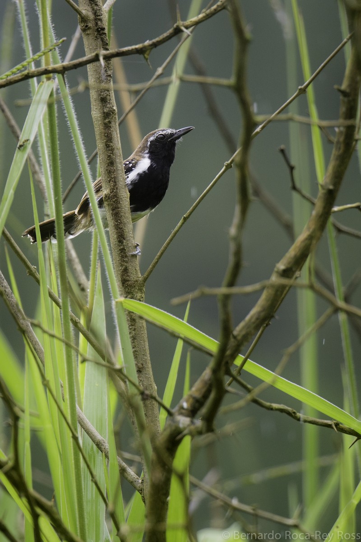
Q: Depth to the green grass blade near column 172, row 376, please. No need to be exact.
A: 517 millimeters.
